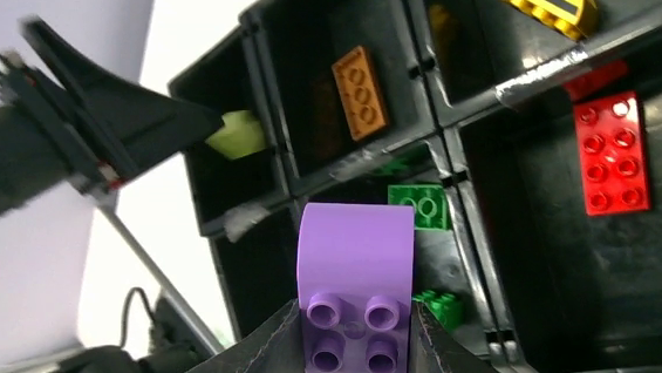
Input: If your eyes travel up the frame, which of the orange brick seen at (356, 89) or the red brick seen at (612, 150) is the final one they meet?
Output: the orange brick
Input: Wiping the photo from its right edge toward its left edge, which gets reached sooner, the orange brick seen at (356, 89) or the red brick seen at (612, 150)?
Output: the red brick
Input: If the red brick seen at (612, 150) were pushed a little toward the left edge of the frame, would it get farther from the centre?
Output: no
